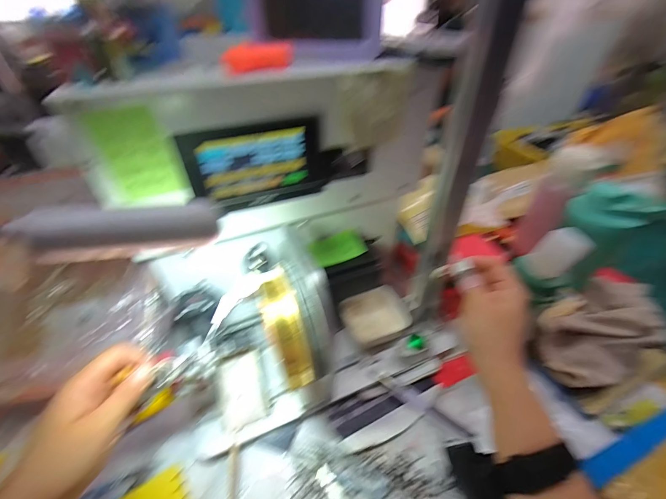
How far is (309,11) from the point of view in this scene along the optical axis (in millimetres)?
297

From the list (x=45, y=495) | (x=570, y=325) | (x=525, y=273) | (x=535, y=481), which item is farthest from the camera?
(x=570, y=325)

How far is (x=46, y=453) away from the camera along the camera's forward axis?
0.209 m

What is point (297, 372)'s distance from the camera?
0.272 metres

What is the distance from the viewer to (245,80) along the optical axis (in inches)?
10.27

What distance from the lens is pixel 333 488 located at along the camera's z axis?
0.318 meters

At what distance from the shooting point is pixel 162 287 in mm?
392

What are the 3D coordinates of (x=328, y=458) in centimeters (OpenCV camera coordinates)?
(-0.5, 23.4, 33.8)

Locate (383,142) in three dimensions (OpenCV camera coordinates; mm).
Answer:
(57, -120, 339)

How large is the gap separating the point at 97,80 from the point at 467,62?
29.1 centimetres

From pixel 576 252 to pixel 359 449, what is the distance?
32.2 cm

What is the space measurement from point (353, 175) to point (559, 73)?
55.19 inches

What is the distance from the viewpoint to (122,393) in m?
0.260

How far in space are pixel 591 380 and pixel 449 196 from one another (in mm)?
292

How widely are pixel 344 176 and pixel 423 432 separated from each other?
0.314 metres

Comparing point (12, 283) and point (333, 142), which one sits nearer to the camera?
point (333, 142)

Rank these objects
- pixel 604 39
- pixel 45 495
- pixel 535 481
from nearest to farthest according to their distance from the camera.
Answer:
pixel 45 495 → pixel 535 481 → pixel 604 39

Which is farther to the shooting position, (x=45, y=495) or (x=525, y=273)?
(x=525, y=273)

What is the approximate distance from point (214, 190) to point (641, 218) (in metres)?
0.561

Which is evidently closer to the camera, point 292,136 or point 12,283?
point 292,136

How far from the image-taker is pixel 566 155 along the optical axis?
47.6cm

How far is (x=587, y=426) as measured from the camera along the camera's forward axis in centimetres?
36.1

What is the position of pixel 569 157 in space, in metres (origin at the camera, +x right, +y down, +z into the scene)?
(0.369, -0.143, 0.471)
